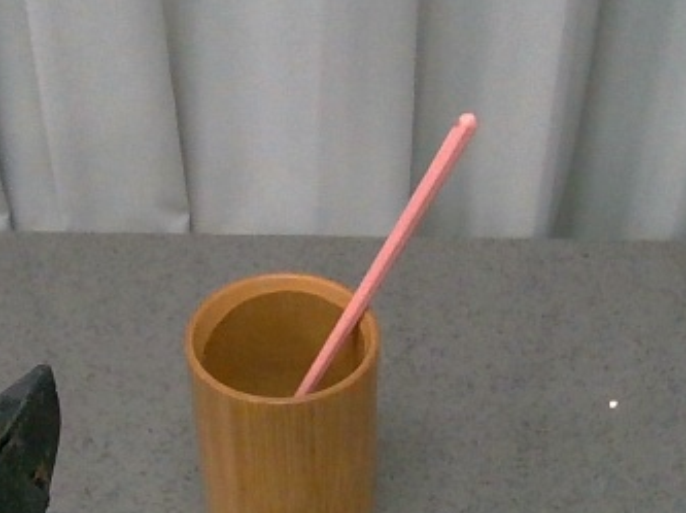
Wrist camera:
Compute the distance from the fingertips to the chopstick located at (388, 250). 24.3 centimeters
With depth held fixed, what translation aligns the gripper with the holder located at (283, 439)? left by 2.0 centimeters, then down by 17.4 centimeters
How far back from the lens is the holder located at (283, 439)? 32.5 centimeters
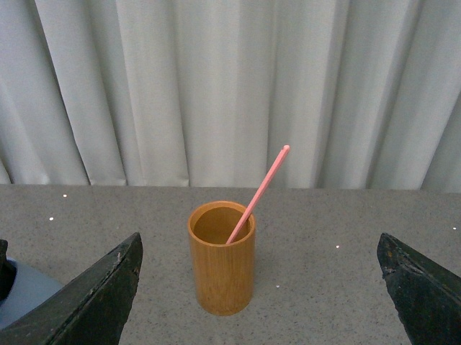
Compute the distance from the fingertips to the chopstick located at (259, 192). 24.1 centimeters
With depth held fixed, what translation aligns the gripper with the holder located at (222, 262)? left by 1.8 centimeters, then down by 17.9 centimeters
How far back from the lens is the holder located at (222, 262)? 32.6 centimeters
